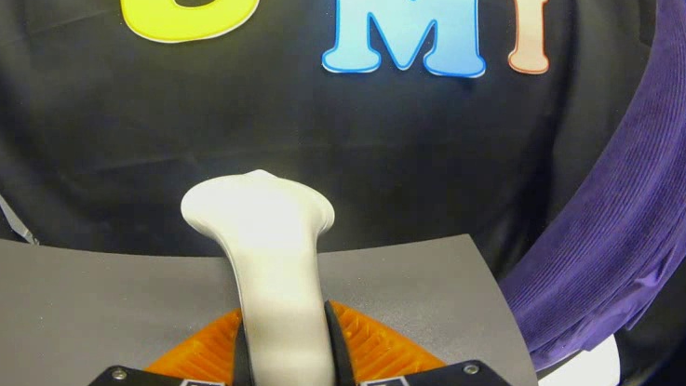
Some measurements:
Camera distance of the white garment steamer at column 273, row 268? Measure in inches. That's 5.3 in.
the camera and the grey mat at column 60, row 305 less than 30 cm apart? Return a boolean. True
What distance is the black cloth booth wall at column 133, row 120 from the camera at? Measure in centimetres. Maybe 48.0 cm.
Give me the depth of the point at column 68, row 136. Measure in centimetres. I'd say 42.0 cm.
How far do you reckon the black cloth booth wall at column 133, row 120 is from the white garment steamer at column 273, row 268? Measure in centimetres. Somewhere around 54.9 cm.
